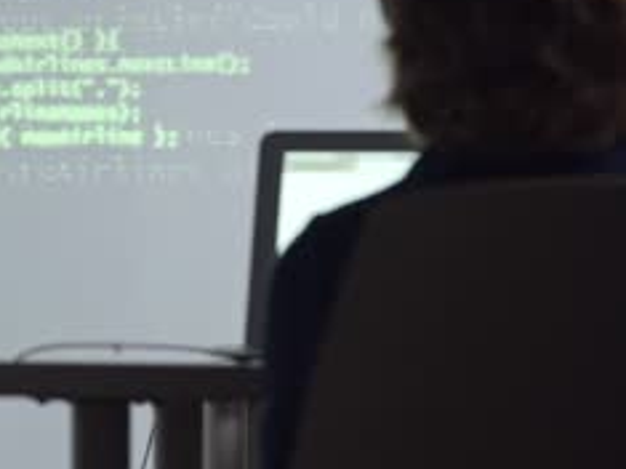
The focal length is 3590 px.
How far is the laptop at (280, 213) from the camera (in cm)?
418.4
